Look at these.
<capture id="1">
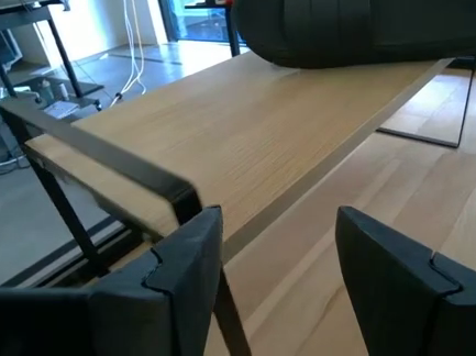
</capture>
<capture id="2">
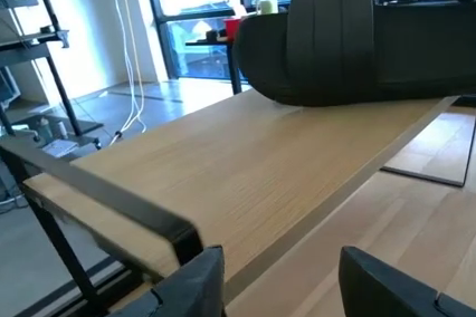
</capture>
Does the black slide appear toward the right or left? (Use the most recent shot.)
right

